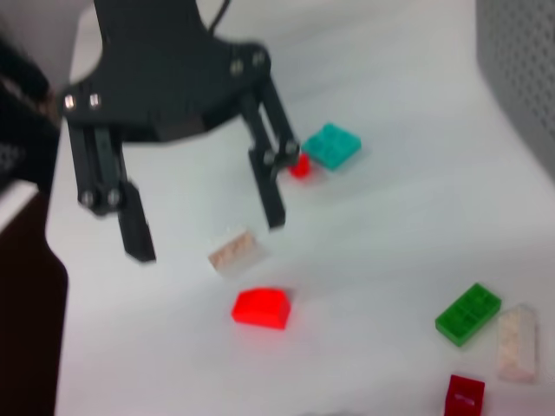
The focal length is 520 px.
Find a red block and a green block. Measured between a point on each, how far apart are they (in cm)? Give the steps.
Red block: at (261, 307), depth ≈ 29.7 cm
Green block: at (477, 307), depth ≈ 27.3 cm
Offset across the image ≈ 11.2 cm
Depth offset = 29.7 − 27.3 = 2.4 cm
Straight-line distance = √(offset across the image² + depth offset²) = √(11.2² + 2.4²) = 11.5 cm
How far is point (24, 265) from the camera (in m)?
0.80
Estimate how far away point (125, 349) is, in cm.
32.0
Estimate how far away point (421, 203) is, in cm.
33.4
